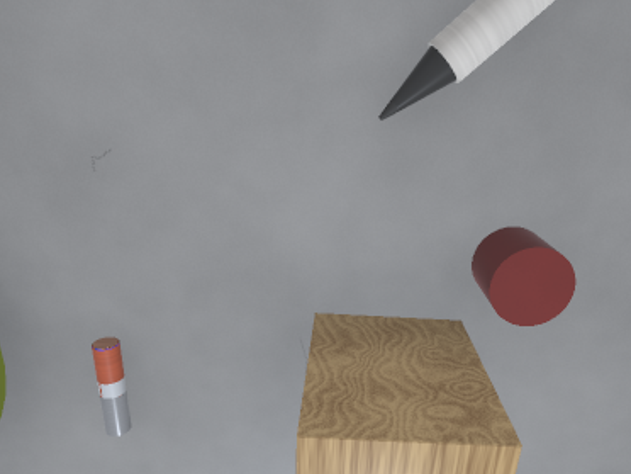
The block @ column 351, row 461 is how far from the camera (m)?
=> ~0.126 m.
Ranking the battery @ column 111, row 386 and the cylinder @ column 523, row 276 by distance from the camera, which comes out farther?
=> The battery.
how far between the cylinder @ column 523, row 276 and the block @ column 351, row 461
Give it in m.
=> ~0.085 m.
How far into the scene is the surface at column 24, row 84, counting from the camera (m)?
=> ~0.179 m.
